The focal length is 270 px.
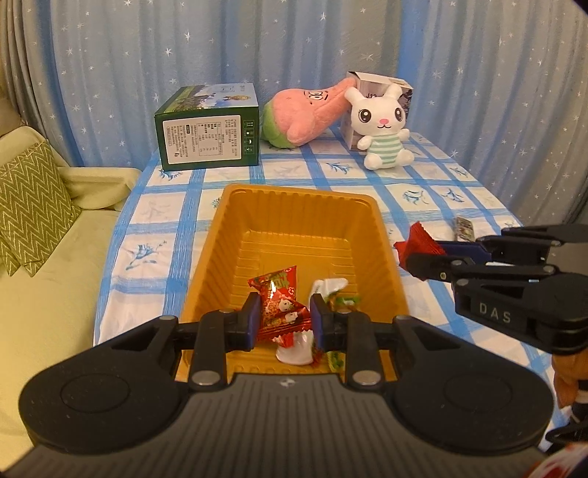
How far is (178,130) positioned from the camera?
1.547 feet

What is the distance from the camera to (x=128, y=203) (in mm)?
436

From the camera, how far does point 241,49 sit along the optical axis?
2.315 feet

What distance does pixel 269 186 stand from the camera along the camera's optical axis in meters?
0.382

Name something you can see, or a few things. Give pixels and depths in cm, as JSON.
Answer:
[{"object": "red printed packet", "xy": [281, 307], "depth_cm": 14.5}, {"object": "orange tray", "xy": [206, 265], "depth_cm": 27.2}]

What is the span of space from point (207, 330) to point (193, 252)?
0.302 meters

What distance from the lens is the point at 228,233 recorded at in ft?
1.120

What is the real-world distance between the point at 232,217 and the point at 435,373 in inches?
13.03

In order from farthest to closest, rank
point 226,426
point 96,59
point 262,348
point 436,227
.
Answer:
point 96,59 > point 436,227 > point 262,348 > point 226,426

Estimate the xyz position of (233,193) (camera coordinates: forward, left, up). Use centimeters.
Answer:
(37.3, 7.3, 5.5)

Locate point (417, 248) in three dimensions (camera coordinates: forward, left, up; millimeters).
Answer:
(190, -99, -12)

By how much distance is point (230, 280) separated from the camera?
327 millimetres

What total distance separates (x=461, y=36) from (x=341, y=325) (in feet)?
3.047

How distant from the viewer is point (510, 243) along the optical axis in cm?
14.8

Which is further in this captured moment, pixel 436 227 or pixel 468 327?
pixel 436 227

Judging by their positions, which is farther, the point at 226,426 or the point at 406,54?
the point at 406,54

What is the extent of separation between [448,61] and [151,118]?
1.044m

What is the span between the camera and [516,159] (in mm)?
796
